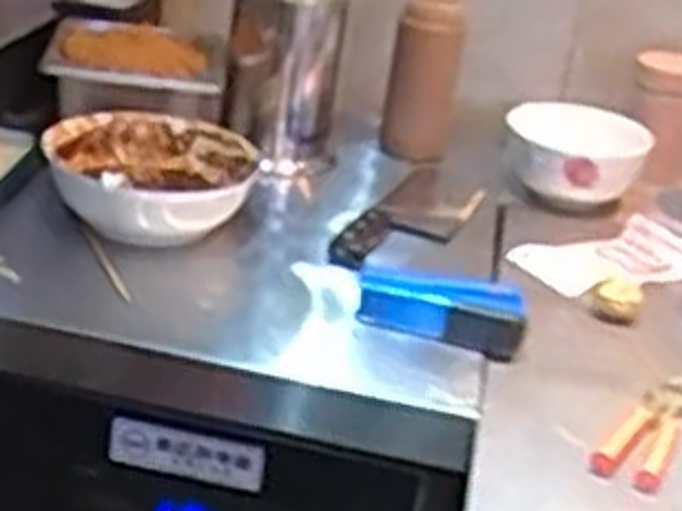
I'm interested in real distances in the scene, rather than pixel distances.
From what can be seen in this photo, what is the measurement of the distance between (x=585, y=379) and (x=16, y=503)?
1.408ft

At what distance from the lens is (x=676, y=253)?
1229mm

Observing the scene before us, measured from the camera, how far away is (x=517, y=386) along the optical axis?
100.9 cm

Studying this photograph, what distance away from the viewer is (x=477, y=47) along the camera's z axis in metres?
1.41

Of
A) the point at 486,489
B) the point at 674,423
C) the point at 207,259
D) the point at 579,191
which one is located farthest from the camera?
the point at 579,191

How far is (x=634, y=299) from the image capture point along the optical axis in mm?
1119

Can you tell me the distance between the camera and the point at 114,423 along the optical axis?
100.2 centimetres

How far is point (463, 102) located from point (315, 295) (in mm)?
373

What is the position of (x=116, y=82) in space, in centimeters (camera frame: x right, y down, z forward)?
(-18.8, -14.5, 116.5)

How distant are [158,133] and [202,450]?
12.75 inches

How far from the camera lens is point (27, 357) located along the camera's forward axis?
3.319 feet

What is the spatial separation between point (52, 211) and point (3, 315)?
11.8cm

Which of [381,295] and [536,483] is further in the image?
[381,295]

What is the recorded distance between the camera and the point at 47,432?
1.02m

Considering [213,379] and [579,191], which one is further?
[579,191]

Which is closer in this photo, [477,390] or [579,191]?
[477,390]

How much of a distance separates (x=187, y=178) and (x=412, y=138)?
0.28 meters

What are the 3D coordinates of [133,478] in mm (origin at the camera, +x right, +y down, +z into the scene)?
(-151, 164, 1026)

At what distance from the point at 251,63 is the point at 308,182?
5.01 inches

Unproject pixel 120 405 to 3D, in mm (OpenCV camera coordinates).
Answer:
(-157, 108, 1000)

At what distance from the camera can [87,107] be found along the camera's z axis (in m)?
1.23

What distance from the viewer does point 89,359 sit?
1003mm

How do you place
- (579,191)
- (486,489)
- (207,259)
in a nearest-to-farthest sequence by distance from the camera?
1. (486,489)
2. (207,259)
3. (579,191)
